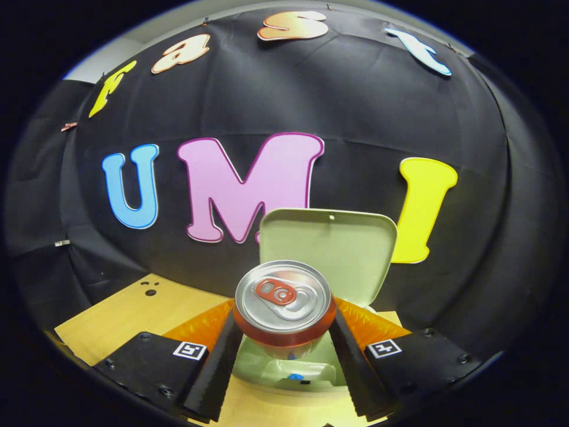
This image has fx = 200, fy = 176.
In this image, is the pop can @ (283,305) over 180 millimeters away from the camera? (Y/N)
=> N
In this image, is the spot at (264,179) over 700 millimeters away from the camera? (Y/N)
=> N
In this image, is the spot at (215,168) over 600 millimeters away from the camera? (Y/N)
=> N
In this image, is the spot at (178,203) over 290 millimeters away from the camera? (Y/N)
=> Y
In this image, is the spot at (163,161) over 1000 millimeters away from the camera? (Y/N)
=> N
In this image, is the spot at (221,112) over 800 millimeters away from the camera? (Y/N)
=> N
